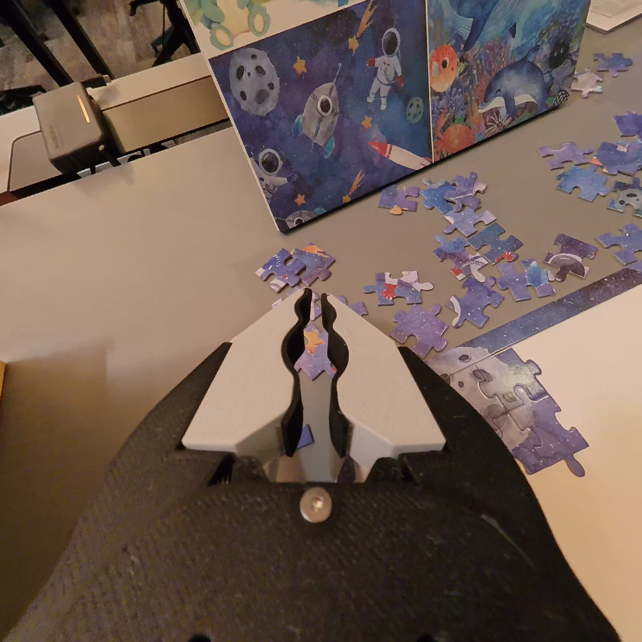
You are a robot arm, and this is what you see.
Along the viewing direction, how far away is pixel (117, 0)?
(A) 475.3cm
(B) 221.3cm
B
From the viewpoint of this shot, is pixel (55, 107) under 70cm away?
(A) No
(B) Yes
B
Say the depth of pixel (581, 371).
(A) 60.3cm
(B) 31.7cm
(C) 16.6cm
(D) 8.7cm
C
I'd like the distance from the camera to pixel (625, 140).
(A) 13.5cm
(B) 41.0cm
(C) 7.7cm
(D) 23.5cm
D
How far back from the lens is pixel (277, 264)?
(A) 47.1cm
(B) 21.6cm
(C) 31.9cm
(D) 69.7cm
B
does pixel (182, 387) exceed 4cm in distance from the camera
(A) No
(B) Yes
B
